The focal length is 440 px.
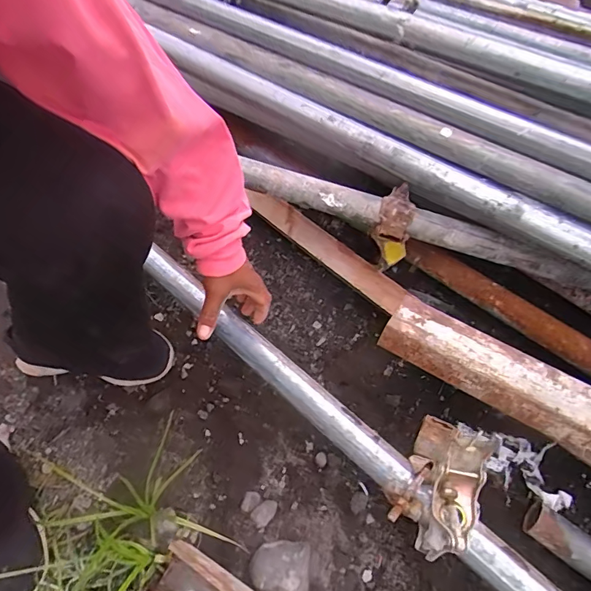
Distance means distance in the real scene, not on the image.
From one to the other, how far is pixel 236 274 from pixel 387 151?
312mm

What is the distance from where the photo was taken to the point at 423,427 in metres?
0.569

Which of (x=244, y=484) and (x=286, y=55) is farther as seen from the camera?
(x=286, y=55)

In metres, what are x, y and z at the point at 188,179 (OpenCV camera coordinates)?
(-0.113, -0.122, 0.459)

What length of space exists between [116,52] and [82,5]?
0.031 meters

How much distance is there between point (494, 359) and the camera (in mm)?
570

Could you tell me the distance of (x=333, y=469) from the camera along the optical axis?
0.682 metres

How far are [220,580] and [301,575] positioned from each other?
0.353 ft

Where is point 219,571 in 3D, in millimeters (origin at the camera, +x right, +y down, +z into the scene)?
(-105, 379, 598)

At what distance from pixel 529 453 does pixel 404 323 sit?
1.010 feet

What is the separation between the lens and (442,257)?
745mm

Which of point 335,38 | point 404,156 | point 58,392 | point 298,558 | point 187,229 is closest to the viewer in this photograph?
point 187,229

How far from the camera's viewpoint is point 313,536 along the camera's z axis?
634 mm

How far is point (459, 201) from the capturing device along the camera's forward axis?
2.148 feet

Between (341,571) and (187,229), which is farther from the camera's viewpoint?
(341,571)

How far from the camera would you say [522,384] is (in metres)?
0.548

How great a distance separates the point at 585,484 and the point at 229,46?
0.969 metres

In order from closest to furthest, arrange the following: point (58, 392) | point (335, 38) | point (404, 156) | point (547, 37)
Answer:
point (404, 156)
point (58, 392)
point (335, 38)
point (547, 37)

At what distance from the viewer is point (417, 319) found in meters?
0.603

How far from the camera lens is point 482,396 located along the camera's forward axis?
1.844 ft

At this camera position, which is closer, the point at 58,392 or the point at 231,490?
the point at 231,490

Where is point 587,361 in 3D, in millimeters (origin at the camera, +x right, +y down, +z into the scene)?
(443, 100, 661)

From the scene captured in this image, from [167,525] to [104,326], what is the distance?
1.024 feet
